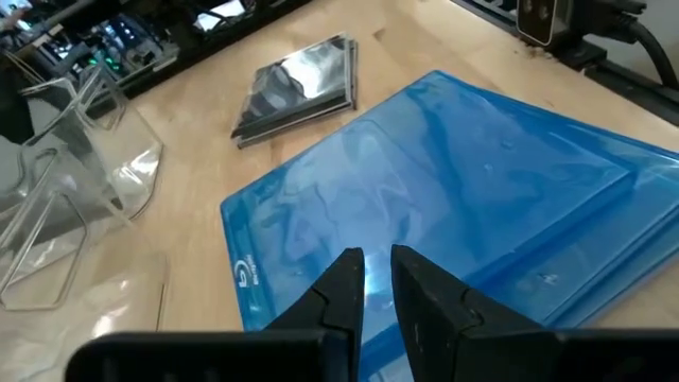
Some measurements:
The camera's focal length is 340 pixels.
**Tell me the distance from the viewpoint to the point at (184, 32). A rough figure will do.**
approx. 60 cm

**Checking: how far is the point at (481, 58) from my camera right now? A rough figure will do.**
approx. 28 cm

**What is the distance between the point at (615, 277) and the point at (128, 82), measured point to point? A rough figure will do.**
approx. 75 cm

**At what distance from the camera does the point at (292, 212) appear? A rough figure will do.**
approx. 19 cm

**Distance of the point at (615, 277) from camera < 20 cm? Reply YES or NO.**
YES

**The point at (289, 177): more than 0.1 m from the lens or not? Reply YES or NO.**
YES

